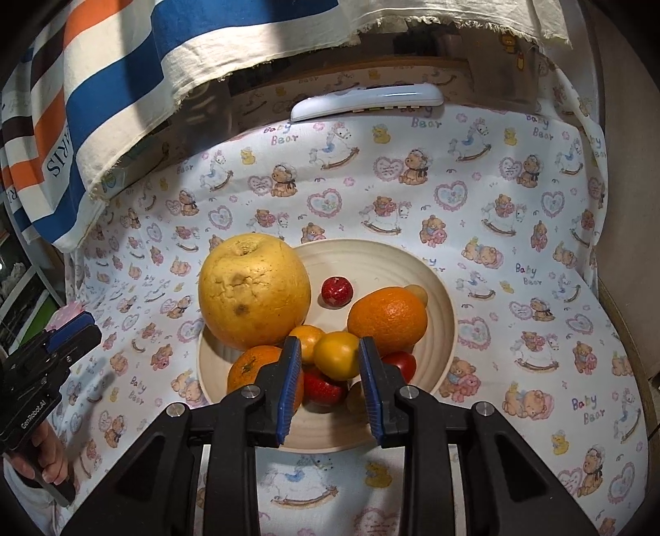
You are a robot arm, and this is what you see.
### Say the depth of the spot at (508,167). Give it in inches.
Approx. 7.5 in.

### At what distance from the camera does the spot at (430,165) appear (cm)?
Approx. 20.9 cm.

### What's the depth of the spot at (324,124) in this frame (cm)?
Approx. 20.0 cm.

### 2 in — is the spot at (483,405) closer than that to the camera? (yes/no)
No.

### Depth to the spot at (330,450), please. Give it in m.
Approx. 0.105 m.

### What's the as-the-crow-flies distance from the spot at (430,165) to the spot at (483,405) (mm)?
Approx. 212 mm.

